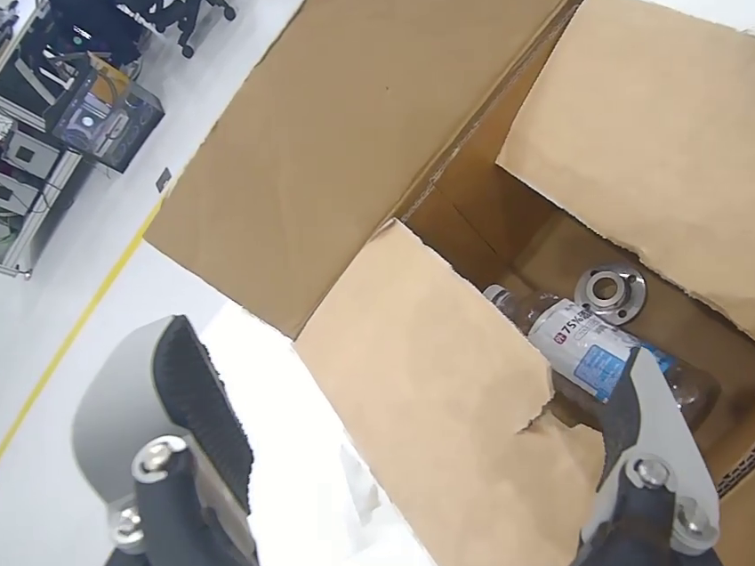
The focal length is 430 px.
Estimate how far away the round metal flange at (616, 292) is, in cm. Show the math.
Real size ≈ 5.6 cm
Edge pixels: (584, 272), (641, 308)
Size in the image = √((641 - 584)² + (308 - 272)²) = 67 px
Distance = focal length × real size / size in the image = 430 × 5.6 / 67 = 35.9 cm
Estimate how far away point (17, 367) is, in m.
2.55
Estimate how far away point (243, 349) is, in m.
0.59
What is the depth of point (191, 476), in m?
0.08
